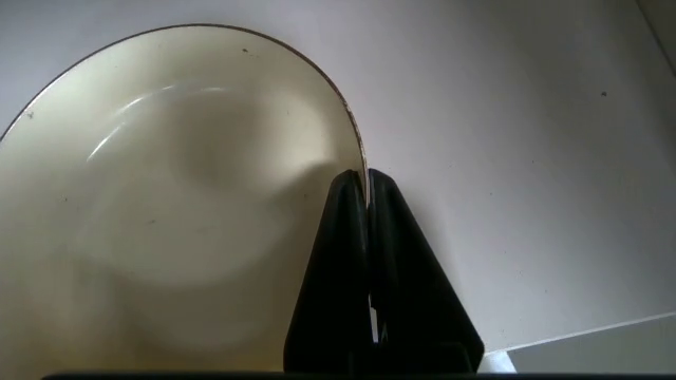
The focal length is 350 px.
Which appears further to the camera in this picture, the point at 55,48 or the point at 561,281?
the point at 55,48

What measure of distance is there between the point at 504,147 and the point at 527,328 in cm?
7.2

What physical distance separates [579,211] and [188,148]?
0.557ft

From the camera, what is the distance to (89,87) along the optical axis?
15.5 centimetres

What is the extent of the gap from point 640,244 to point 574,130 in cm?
5.0

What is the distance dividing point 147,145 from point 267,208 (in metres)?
0.068

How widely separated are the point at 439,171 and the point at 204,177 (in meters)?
0.106

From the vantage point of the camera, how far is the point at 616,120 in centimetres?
14.3

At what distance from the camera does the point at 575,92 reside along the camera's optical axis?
0.148 metres

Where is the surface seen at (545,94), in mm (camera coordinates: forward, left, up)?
(150, -90, 41)

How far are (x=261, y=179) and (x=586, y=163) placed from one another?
13.6cm

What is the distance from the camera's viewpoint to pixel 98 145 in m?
0.163

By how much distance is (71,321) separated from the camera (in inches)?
5.59

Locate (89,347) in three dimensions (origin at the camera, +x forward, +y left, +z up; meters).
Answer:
(0.138, 0.101, -0.064)

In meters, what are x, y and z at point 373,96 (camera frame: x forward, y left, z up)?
(0.158, -0.016, 0.043)

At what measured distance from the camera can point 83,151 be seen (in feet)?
0.526

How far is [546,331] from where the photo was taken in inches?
4.99

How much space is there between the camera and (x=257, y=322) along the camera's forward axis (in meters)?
0.144

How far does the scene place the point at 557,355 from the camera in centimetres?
12.3

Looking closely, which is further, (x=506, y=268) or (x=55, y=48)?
(x=55, y=48)
